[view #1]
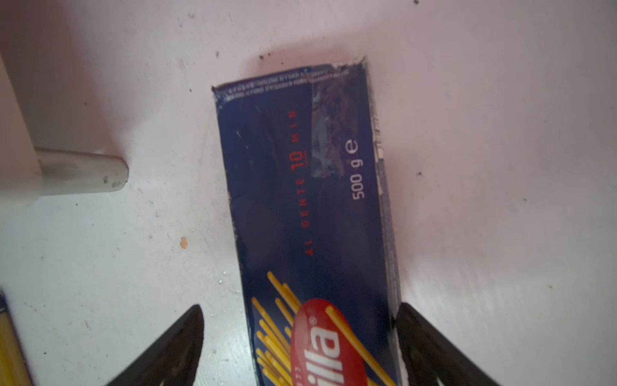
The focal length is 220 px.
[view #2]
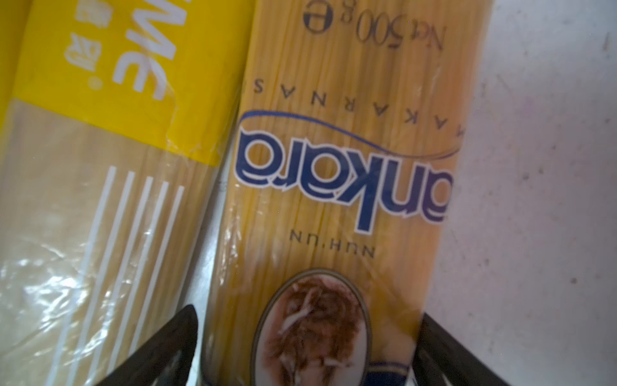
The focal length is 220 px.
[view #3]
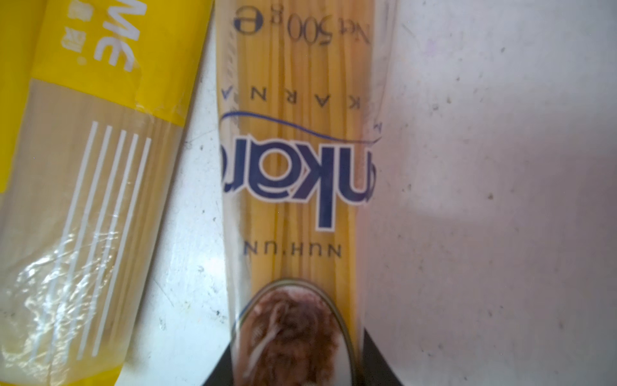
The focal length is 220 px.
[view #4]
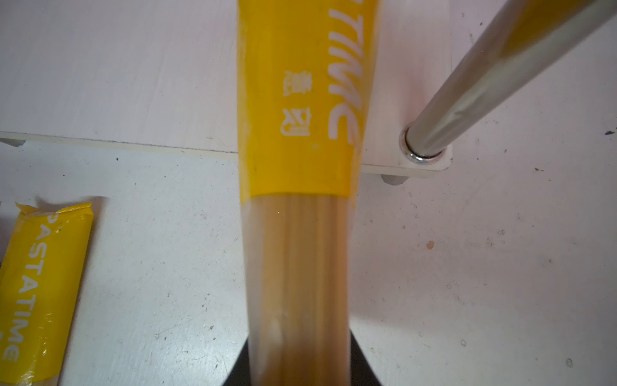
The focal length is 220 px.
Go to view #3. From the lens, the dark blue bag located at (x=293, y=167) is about 6.1 cm away.
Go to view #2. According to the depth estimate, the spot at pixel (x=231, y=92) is 9.0 cm from the camera.
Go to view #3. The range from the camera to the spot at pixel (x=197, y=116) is 12.6 cm.
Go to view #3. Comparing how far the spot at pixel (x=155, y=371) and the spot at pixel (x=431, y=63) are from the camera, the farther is the spot at pixel (x=155, y=371).
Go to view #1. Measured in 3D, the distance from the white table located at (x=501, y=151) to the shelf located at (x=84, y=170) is 22.6 cm.
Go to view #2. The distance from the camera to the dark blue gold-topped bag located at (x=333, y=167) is 6.8 cm.
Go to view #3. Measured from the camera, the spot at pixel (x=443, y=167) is 10.1 cm away.
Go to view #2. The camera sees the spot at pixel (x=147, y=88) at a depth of 7.6 cm.
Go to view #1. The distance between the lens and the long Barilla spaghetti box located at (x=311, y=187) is 9.0 cm.
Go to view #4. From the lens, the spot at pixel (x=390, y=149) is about 15.6 cm away.
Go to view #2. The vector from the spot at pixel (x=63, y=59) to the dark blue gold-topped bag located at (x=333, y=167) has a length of 9.5 cm.
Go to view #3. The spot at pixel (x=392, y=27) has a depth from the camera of 10.4 cm.
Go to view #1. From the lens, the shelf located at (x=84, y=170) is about 12.5 cm away.
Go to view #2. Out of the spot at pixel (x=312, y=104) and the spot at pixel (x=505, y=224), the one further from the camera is the spot at pixel (x=505, y=224).
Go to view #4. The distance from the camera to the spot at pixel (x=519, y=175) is 20.4 cm.
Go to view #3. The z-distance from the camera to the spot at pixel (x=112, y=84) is 10.3 cm.
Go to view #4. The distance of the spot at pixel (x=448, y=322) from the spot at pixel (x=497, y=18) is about 20.5 cm.
